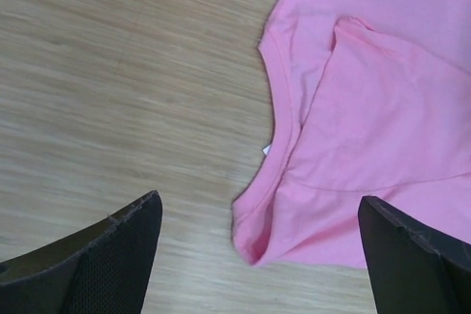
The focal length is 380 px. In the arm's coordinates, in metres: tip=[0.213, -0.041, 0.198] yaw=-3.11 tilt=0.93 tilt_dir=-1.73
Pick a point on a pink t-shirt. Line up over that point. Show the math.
Pink t-shirt: pixel (422, 81)
Going straight down, the gripper lands at: (212, 183)
Gap right in the picture ≈ 0.214 m
Gap up in the picture ≈ 0.102 m
Picture right, in the arm's axes = (cos(yaw), sin(yaw)) = (cos(-3.11), sin(-3.11)) = (-1.000, -0.032)
Picture up, in the arm's axes = (-sin(yaw), cos(yaw)) = (0.032, -1.000)
Move = gap right × picture right + gap up × picture up = 0.214 × (-1.000, -0.032) + 0.102 × (0.032, -1.000) = (-0.211, -0.109) m
Goal = tip + move = (0.213, -0.041) + (-0.211, -0.109) = (0.002, -0.150) m
Distance to move = √((-0.211)² + (-0.109)²) = 0.237 m
Lined up before the move (within 0.02 m)? 0.237 ≥ 0.02, so no
